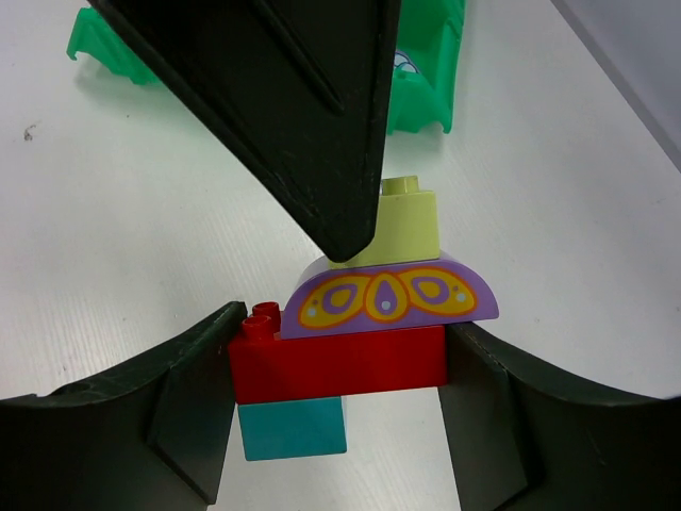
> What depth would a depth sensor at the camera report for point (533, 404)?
around 0.07 m
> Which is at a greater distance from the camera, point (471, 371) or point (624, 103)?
point (624, 103)
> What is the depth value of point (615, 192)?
around 0.39 m
